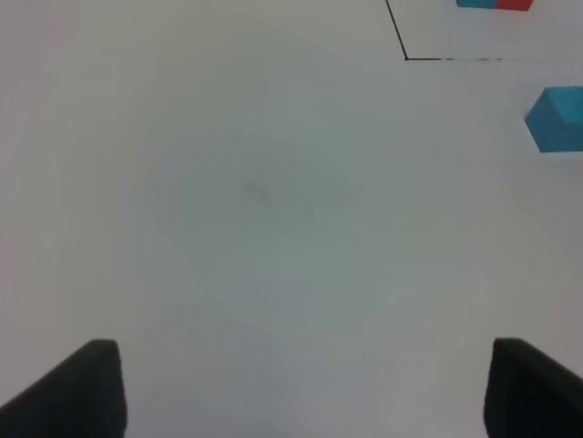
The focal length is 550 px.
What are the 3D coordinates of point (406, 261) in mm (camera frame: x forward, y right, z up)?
(394, 79, -28)

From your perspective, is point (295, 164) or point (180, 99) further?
point (180, 99)

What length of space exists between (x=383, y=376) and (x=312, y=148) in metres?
0.19

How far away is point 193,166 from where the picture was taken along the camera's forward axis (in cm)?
42.7

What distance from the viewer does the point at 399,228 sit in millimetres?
411

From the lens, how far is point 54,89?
0.46 meters

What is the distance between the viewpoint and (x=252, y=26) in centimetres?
53.7

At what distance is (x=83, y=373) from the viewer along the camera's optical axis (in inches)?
3.88

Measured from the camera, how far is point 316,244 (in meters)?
0.40

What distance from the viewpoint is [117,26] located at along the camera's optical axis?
51.5cm

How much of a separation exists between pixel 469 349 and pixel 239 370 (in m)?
0.24

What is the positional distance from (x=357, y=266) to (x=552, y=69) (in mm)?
314

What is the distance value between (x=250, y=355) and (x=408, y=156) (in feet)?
0.70

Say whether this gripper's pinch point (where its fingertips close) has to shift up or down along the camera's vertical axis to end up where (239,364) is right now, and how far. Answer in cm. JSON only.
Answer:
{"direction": "down", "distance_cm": 5.6}

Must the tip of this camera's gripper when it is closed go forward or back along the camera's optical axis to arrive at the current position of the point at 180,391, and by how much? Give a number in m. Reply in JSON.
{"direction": "forward", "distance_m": 0.200}

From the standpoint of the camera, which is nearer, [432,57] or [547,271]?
[547,271]

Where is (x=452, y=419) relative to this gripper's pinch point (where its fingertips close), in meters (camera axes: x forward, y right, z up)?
(-0.010, 0.029, -0.010)

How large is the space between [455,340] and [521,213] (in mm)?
132

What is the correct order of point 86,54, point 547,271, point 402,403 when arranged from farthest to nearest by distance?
point 86,54
point 547,271
point 402,403

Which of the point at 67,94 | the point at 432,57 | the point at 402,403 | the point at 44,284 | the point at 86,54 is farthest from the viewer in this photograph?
the point at 432,57

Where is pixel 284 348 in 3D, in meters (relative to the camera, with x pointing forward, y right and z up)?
(0.347, -0.007, -0.079)

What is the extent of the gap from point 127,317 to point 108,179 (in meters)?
0.12

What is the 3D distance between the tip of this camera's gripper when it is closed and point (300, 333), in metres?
0.23

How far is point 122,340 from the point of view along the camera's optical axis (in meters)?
0.34

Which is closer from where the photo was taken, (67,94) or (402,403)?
(402,403)

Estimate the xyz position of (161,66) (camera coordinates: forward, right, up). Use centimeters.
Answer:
(49.1, -11.9, 13.8)

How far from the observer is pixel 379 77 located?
1.678 feet
